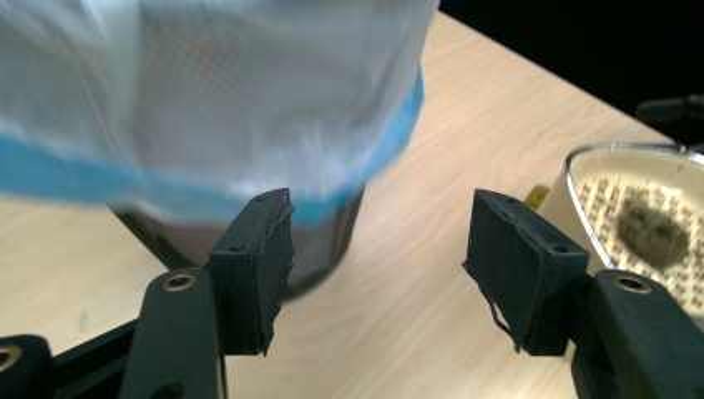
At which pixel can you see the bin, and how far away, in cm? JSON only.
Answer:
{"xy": [324, 250], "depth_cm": 29.4}

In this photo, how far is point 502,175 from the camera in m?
0.437

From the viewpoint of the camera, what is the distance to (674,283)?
24.9 cm

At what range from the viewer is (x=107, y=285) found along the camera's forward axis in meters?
0.319

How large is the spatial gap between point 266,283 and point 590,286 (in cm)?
6.8

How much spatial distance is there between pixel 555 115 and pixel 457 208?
0.247 meters

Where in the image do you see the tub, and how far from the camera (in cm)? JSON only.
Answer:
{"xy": [581, 158], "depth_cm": 28.4}

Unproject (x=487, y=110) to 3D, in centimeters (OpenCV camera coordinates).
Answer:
(19.2, -12.7, 51.1)

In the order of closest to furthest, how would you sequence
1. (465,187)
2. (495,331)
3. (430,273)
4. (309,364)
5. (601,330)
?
(601,330)
(309,364)
(495,331)
(430,273)
(465,187)

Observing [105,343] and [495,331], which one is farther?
[495,331]

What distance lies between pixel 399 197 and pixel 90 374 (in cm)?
35.9

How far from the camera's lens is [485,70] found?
0.574 m

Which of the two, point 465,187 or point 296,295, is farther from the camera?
point 465,187

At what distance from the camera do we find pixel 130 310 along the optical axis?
308 millimetres

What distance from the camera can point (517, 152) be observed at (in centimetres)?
46.3

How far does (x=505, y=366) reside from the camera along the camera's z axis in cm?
30.3

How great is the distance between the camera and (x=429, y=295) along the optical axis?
33.7 cm

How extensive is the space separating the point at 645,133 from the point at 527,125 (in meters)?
0.172

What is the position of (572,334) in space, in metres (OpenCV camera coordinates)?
(0.045, 0.027, 0.073)
